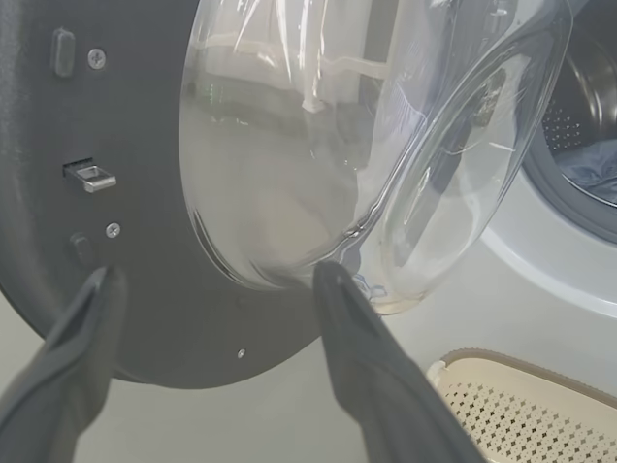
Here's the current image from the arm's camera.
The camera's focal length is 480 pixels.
(1) Tell me how far into the scene the spot at (97, 21) sits, measured from the camera. Measure in m. Round it.
Solution: 0.16 m
(2) What's the distance from my viewpoint to the spot at (572, 235)? Measure in m. Round it.
Solution: 0.56 m
(3) Which of the two, the spot at (170, 97) or the spot at (534, 320), is further from the camera?
Solution: The spot at (534, 320)
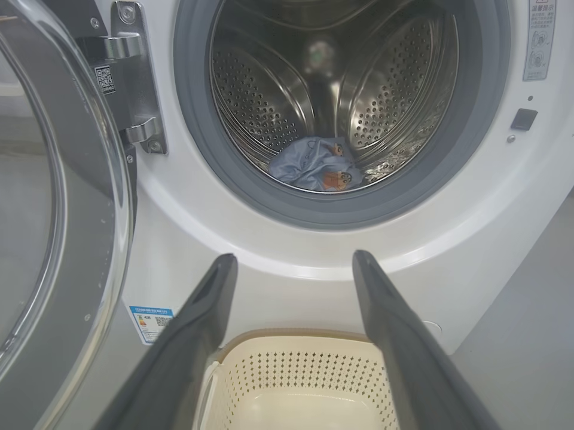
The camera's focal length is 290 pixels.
(4) Tell me how far into the scene the spot at (454, 130) sits, measured from the camera. Measure in m. Round it.
Solution: 0.31 m
(5) What's the distance from my viewpoint to the spot at (525, 171)? Measure in m. Round it.
Solution: 0.31 m
(6) Which of the two, the spot at (482, 194) or the spot at (238, 390), is further from the camera?
Solution: The spot at (238, 390)
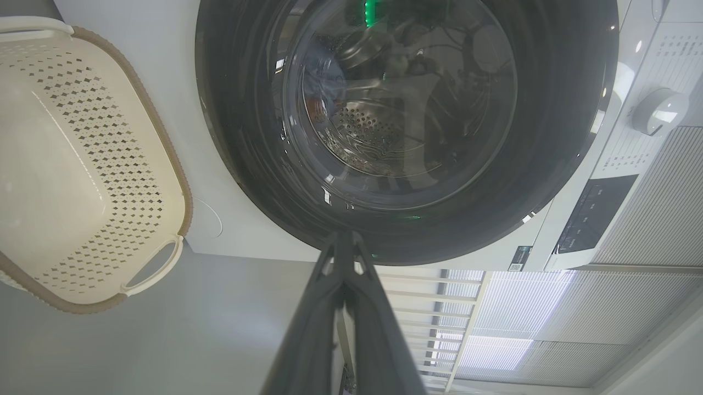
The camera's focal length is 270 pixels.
(7) Tell me how far into the scene the spot at (77, 258) sits, measured from the camera. Measure in m. Round it.
Solution: 0.36 m
(8) What's the distance from my viewpoint to the spot at (559, 209)? Measure in m. Round it.
Solution: 0.38 m
(9) Which of the two, the spot at (127, 308) or the spot at (535, 167), is further from the camera?
Solution: The spot at (127, 308)
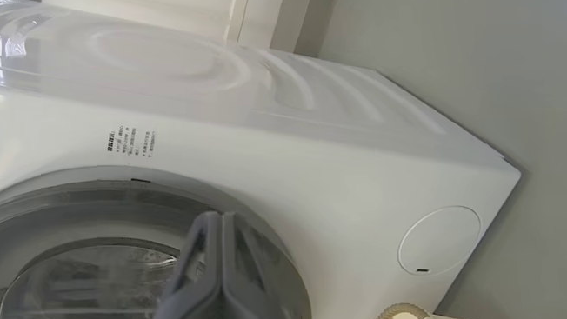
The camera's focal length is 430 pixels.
(10) Tell me how far into the scene the spot at (219, 134) sits, measured from the camera. Measure in m. Round it.
Solution: 0.42 m
(11) What's the distance from my viewpoint to the spot at (334, 273)? Measure in m. Round it.
Solution: 0.54 m
(12) Which of the two, the spot at (176, 136) or the spot at (533, 170), is further from the camera?
Solution: The spot at (533, 170)
